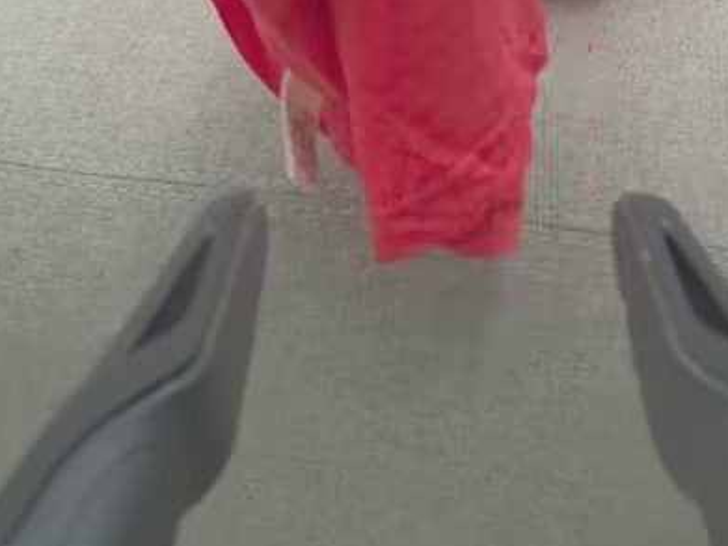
(1) Quick one: depth of pixel (671, 82)?
1) 651 mm
2) 315 mm
3) 453 mm
Solution: 2
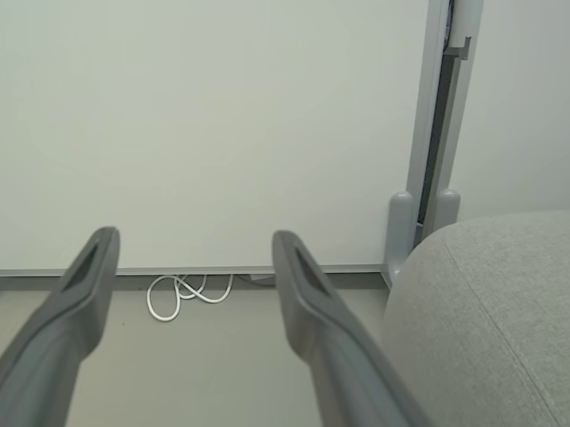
(2) Quick one: depth of pixel (20, 420)?
1) 52 mm
2) 102 mm
3) 26 mm
Solution: 1
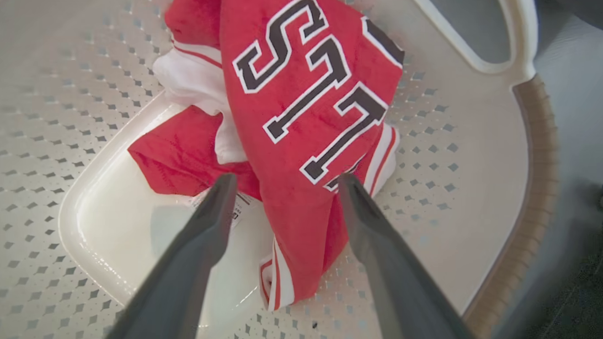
(3) Quick one: depth of pixel (485, 268)?
1) 615 mm
2) 127 mm
3) 280 mm
4) 1352 mm
Solution: 2
